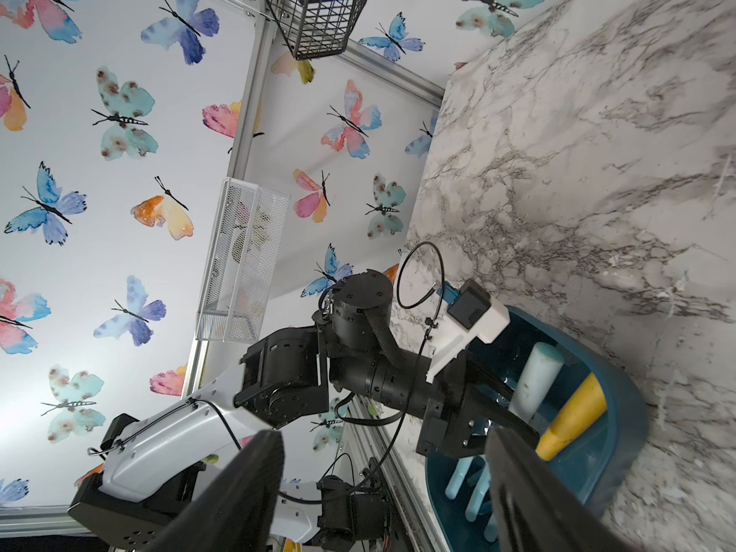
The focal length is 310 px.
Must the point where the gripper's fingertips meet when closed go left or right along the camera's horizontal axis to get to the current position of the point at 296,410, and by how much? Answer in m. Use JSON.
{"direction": "left", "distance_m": 0.070}

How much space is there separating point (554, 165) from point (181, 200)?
0.68 meters

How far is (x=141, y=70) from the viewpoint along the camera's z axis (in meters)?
0.59

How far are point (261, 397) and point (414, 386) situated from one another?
135 millimetres

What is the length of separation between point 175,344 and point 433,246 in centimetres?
60.0

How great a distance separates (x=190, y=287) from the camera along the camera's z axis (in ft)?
2.27

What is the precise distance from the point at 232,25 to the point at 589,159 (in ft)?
2.20

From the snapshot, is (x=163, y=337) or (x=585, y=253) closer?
(x=585, y=253)

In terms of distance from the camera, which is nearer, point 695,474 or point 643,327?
point 695,474

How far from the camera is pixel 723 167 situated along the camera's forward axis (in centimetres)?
22.2

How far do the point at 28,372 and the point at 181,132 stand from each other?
54.2 centimetres

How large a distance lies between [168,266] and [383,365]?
0.59m

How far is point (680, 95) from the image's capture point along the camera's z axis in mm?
257

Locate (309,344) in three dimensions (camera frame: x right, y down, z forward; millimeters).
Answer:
(-55, 61, 298)

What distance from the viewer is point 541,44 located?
1.384 feet

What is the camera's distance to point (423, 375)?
0.28m

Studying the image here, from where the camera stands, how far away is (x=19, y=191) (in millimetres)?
580

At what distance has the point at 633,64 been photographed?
299 mm

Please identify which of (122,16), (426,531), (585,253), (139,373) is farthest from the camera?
(139,373)

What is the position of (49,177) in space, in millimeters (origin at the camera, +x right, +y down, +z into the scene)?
(-592, -170, 587)

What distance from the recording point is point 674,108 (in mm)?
259

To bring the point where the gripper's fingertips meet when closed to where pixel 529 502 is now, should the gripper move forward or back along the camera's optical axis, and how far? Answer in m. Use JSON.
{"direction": "back", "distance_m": 0.025}

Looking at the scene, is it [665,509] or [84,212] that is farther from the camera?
[84,212]

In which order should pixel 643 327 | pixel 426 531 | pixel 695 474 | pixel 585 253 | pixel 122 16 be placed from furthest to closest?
pixel 122 16 → pixel 426 531 → pixel 585 253 → pixel 643 327 → pixel 695 474

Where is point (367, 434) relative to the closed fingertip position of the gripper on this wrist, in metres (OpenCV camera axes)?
(-0.007, 0.285, 0.608)

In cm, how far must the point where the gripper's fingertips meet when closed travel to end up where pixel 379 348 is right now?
19.1

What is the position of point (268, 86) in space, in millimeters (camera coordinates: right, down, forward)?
(-205, -365, 640)
